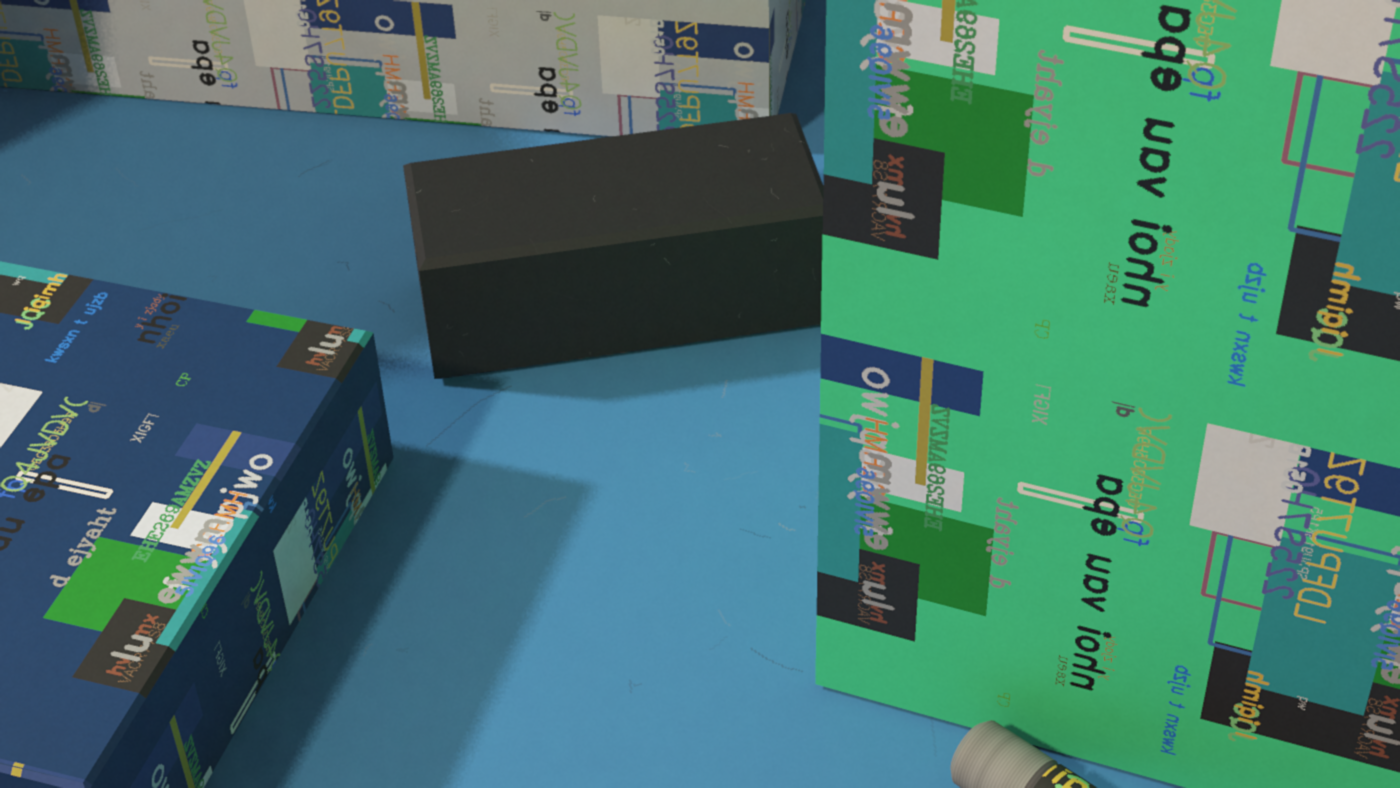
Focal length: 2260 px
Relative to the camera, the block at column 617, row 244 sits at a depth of 34.9 centimetres.
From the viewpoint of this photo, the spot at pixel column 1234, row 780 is 29.4 centimetres away.
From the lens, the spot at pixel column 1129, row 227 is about 24.3 centimetres away.
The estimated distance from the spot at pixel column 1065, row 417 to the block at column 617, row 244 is 10.5 centimetres.
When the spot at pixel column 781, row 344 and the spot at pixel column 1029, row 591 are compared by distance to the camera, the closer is the spot at pixel column 1029, row 591.
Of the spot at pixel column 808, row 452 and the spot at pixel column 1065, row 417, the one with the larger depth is the spot at pixel column 808, row 452.
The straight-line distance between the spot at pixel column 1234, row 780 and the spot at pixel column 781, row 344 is 10.9 centimetres.
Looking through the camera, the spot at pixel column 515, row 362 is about 36.1 centimetres away.
